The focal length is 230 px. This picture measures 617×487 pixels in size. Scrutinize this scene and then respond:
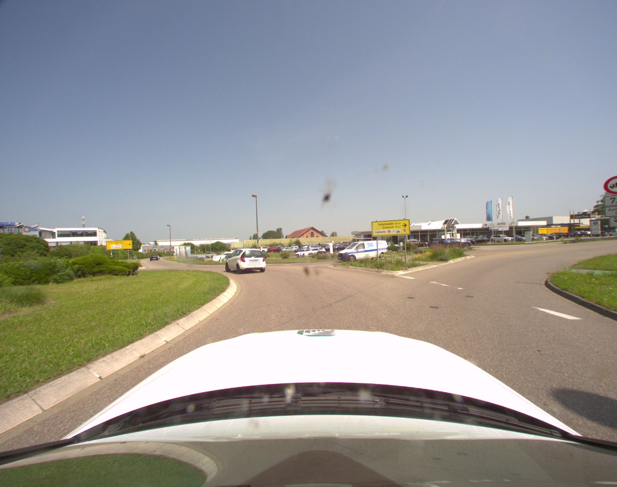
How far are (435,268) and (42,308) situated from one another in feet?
51.3

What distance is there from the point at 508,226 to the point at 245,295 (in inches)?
2829

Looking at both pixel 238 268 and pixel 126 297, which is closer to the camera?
pixel 126 297

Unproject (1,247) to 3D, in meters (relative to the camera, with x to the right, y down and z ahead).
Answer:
(-40.34, 0.75, 29.93)

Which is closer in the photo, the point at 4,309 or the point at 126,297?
the point at 4,309

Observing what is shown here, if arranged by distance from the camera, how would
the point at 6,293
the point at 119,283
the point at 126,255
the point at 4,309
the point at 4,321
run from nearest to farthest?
the point at 4,321 < the point at 4,309 < the point at 6,293 < the point at 119,283 < the point at 126,255

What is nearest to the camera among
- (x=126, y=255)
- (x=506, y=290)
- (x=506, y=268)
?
(x=506, y=290)

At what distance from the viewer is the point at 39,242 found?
1306 inches

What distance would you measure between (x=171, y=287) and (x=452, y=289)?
31.5ft

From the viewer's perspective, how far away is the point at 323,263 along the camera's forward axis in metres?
21.1

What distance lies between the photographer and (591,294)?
557cm

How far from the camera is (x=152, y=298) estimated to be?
249 inches

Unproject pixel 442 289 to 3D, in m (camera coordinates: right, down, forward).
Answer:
(4.29, 1.55, 7.62)

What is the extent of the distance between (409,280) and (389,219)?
649 centimetres

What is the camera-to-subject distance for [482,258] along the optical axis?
18744 millimetres

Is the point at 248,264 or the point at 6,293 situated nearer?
the point at 6,293

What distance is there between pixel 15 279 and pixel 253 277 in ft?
25.0

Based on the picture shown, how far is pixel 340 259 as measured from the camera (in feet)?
72.0

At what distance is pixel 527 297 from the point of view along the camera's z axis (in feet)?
20.6

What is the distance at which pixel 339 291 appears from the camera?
7.62 metres

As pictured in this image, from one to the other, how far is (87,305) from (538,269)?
713 inches

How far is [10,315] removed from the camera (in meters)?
4.78

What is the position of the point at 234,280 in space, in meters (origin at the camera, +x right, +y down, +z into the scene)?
(-3.78, 1.80, 11.10)
